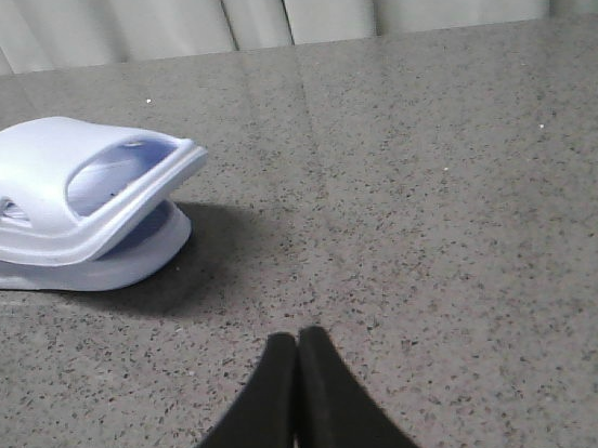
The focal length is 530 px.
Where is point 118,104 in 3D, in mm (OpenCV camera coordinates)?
(-197, -131, 583)

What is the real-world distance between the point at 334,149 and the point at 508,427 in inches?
9.62

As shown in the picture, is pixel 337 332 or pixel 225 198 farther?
pixel 225 198

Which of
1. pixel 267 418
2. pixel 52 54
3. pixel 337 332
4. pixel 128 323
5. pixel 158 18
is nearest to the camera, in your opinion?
pixel 267 418

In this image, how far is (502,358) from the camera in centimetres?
22.8

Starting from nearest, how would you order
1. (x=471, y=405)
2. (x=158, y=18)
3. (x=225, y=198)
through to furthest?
1. (x=471, y=405)
2. (x=225, y=198)
3. (x=158, y=18)

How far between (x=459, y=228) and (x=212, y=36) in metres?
0.454

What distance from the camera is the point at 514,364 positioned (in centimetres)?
22.5

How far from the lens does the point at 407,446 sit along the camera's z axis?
2.80 inches

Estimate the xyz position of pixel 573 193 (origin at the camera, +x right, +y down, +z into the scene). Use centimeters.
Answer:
(15.5, -1.7, 30.2)

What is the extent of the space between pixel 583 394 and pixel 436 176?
0.168 meters

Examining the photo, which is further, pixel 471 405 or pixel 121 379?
pixel 121 379

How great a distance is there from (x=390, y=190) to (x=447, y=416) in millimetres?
163

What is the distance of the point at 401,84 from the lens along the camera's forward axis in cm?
46.3

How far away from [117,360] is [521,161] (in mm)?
266

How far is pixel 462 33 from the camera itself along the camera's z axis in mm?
524

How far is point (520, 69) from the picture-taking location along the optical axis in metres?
0.434

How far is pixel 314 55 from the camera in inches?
22.27

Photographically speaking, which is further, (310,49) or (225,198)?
(310,49)

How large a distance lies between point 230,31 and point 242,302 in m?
0.437

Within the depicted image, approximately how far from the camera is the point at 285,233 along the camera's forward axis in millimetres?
333

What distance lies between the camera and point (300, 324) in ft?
0.883

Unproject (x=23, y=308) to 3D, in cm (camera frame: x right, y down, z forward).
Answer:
(-17.1, 5.3, 33.2)
